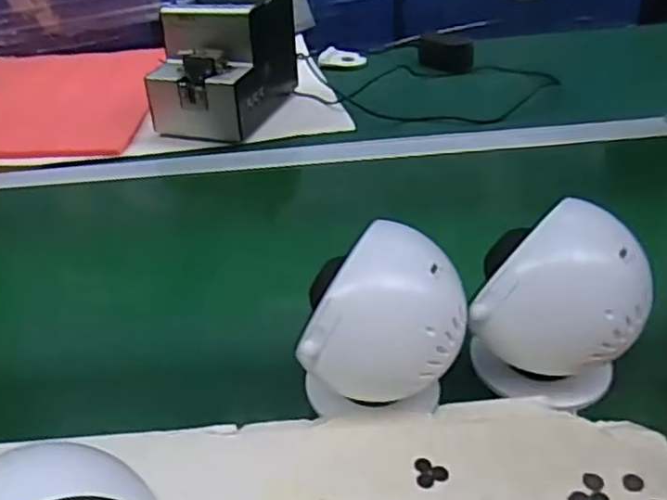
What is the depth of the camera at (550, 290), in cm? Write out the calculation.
Opposite edges: (568, 196), (568, 411)
True size ≈ 13.0 cm
Apparent size = 411 − 196 = 215 px
Focal length ≈ 670 px
Depth = focal length × true size / apparent size = 670 × 13.0 / 215 = 40.5 cm
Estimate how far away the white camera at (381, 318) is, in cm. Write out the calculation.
Opposite edges: (378, 219), (378, 414)
True size ≈ 11.6 cm
Apparent size = 414 − 219 = 195 px
Depth = focal length × true size / apparent size = 670 × 11.6 / 195 = 39.9 cm
